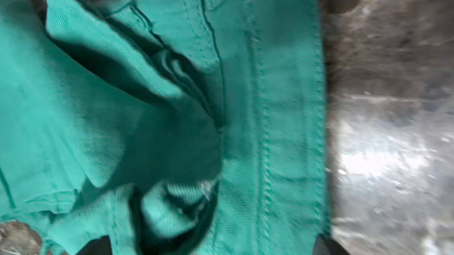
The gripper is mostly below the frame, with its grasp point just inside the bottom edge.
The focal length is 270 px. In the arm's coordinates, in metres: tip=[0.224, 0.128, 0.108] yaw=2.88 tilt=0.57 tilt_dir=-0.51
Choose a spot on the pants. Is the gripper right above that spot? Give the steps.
Pants: pixel (120, 99)
Spot straight below the gripper: (278, 150)
Offset right in the picture ≈ -0.098 m
Offset up in the picture ≈ 0.018 m
Picture right, in the arm's axes = (cos(yaw), sin(yaw)) = (cos(2.88), sin(2.88)) = (-0.966, 0.259)
Picture up, in the arm's axes = (-sin(yaw), cos(yaw)) = (-0.259, -0.966)
Move = offset right × picture right + offset up × picture up = -0.098 × (-0.966, 0.259) + 0.018 × (-0.259, -0.966) = (0.090, -0.043) m
Goal = tip + move = (0.224, 0.128) + (0.090, -0.043) = (0.314, 0.085) m
Length of the move = √(0.090² + (-0.043)²) = 0.100 m
Lined up (within 0.02 m)? 0.100 ≥ 0.02, so no
